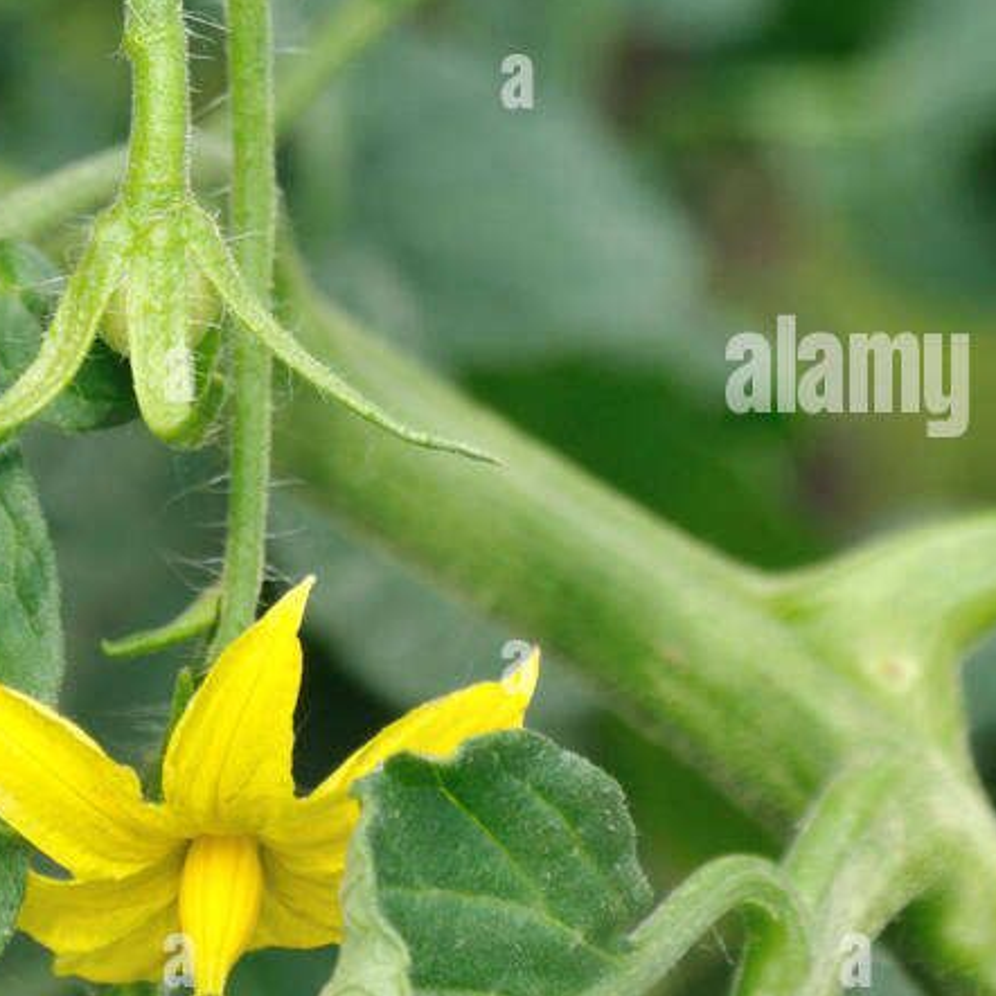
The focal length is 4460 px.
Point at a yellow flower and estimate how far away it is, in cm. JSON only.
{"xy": [199, 821], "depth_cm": 20.8}
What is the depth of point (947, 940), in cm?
23.8
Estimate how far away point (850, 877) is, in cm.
23.3
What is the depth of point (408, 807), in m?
0.207
